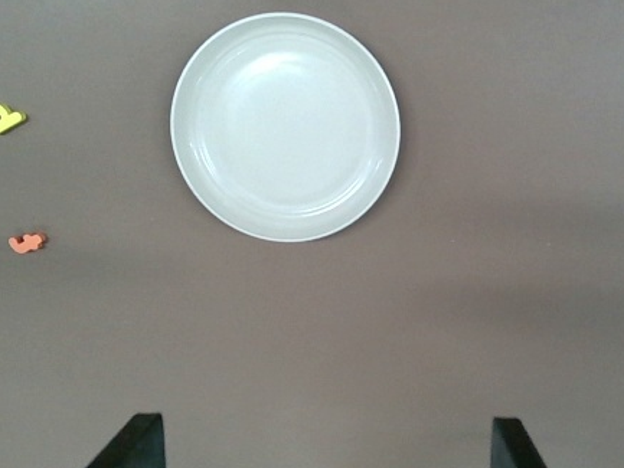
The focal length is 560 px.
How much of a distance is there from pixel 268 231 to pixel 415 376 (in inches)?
8.53

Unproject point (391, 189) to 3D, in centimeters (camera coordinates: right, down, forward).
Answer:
(7.5, -4.2, 51.7)

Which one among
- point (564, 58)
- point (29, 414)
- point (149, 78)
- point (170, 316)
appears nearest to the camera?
point (564, 58)

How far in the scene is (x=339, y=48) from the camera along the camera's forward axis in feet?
1.55

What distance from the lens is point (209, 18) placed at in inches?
19.27

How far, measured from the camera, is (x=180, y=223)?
54.8cm

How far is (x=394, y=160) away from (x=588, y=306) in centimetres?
25.1

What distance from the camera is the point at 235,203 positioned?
20.57 inches

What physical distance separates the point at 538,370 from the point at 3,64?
586mm

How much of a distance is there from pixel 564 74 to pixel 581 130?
54mm

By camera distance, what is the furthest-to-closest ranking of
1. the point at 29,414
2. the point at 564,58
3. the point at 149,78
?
the point at 29,414 > the point at 149,78 > the point at 564,58

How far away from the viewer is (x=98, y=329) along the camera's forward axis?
59.0 centimetres

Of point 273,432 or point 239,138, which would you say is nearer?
point 239,138

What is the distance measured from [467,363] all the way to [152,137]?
0.38 metres

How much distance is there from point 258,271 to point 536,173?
0.28 metres

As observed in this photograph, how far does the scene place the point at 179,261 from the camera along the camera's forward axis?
22.02 inches

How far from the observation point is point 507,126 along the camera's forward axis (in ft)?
1.61

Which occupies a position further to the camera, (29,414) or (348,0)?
(29,414)

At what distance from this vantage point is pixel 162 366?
59.6 cm

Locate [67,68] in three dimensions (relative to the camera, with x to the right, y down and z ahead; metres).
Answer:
(-0.216, -0.147, 0.514)

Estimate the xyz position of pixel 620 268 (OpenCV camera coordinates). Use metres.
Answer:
(0.303, 0.034, 0.520)

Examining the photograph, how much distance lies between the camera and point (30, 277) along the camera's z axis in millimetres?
579

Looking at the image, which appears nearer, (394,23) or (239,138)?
(394,23)
